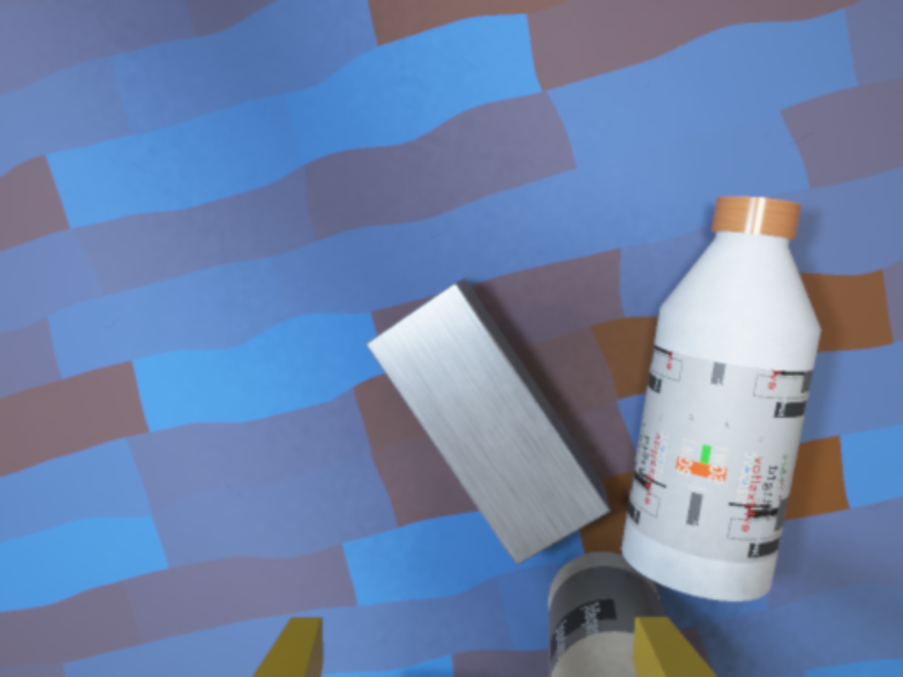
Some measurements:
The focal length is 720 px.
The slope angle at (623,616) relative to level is 90 degrees.
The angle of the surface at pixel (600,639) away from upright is 0 degrees.
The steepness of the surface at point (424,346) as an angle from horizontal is 0 degrees.
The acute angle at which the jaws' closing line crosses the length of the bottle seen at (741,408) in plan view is 84 degrees.
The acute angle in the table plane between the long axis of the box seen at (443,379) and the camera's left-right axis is 56 degrees.
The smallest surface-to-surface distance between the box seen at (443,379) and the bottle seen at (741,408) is 0.8 cm.
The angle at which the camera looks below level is 79 degrees.
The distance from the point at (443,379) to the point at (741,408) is 11.3 cm.
